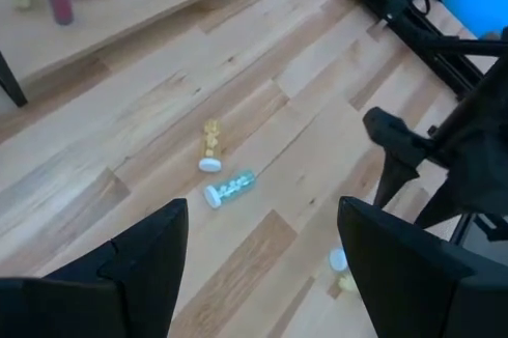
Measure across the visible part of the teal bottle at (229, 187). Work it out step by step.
Actual size: about 7.0 cm
Opposite edges: (205, 200), (254, 175)
Size in pixels = sqrt((254 - 205)^2 + (200 - 175)^2) = 55 px
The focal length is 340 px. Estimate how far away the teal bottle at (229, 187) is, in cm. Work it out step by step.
Distance = focal length * actual size / size in pixels = 340 * 7.0 / 55 = 43.3 cm
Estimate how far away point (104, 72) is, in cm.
42.5
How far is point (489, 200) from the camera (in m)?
0.272
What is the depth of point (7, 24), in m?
0.358
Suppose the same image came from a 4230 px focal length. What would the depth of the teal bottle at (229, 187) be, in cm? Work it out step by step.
Distance = focal length * actual size / size in pixels = 4230 * 7.0 / 55 = 538.4 cm
